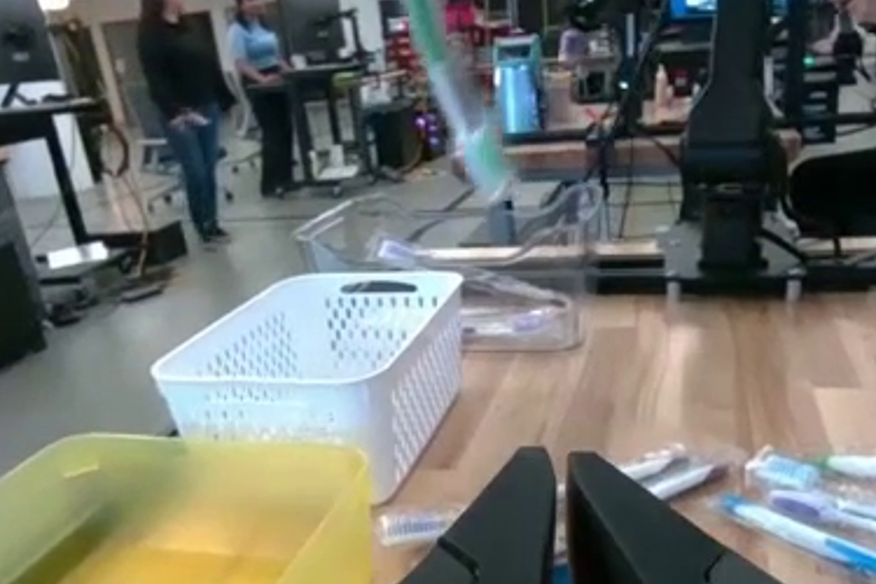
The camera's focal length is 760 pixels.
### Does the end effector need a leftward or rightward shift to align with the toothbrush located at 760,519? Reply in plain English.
To line up with the toothbrush located at 760,519, the gripper must shift right.

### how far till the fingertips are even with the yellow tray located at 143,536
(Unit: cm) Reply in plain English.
The forward distance from the fingertips along the gripper's axis to the yellow tray located at 143,536 is 27.6 cm.

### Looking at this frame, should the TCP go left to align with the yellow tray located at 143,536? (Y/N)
Y

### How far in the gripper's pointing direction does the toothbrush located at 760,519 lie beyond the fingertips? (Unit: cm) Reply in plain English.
The forward offset of the toothbrush located at 760,519 from the gripper's fingertips along the tool axis is 24.9 cm.

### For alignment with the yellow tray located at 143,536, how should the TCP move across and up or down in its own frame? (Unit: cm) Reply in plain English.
Aligning the claw with the yellow tray located at 143,536 in the end effector's frame takes 21.0 cm left and 18.3 cm down.

